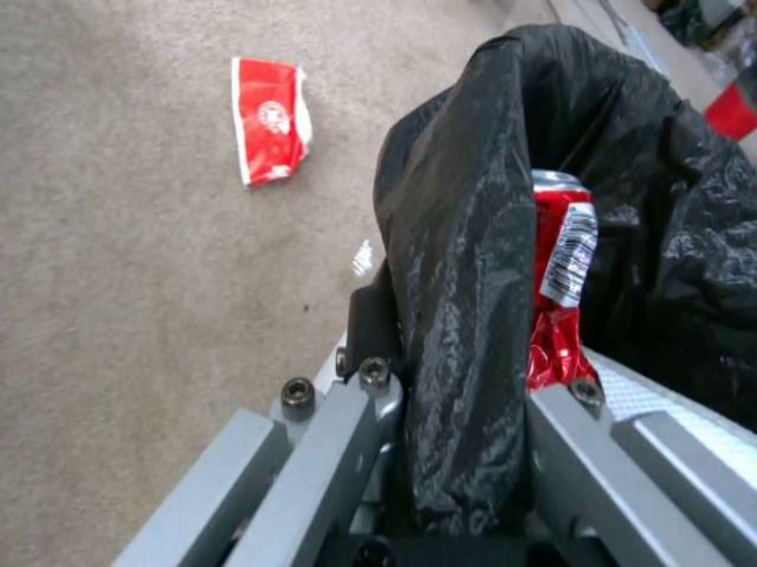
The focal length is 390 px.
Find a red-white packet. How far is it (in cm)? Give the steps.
Location: (271, 118)
Edge pixels: (234, 123), (309, 114)
Span in pixels = sqrt((309 - 234)^2 + (123 - 114)^2) = 76 px
Physical span: about 9.8 cm
Distance from the camera = focal length * physical span / span in pixels = 390 * 9.8 / 76 = 50.3 cm
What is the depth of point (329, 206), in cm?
53.8
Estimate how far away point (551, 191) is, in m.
0.134
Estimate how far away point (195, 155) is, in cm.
46.7
